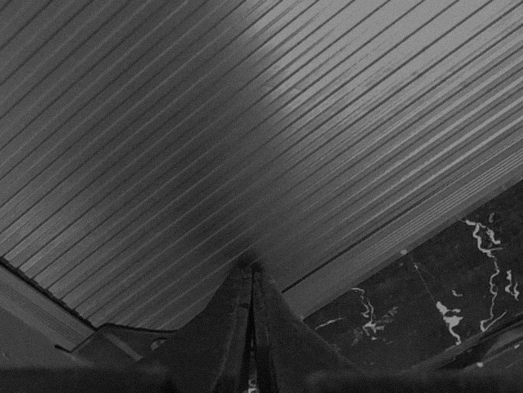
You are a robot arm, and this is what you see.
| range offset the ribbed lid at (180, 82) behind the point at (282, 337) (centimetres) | 6 |
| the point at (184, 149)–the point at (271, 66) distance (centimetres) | 4 |
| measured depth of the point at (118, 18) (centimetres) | 14 |
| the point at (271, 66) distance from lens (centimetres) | 15 |
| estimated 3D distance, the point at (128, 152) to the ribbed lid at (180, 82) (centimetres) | 3 |
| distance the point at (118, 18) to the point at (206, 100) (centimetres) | 3 |
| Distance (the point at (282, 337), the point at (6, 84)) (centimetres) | 11 |
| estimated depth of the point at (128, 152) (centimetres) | 16 |
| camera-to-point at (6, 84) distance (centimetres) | 15 |
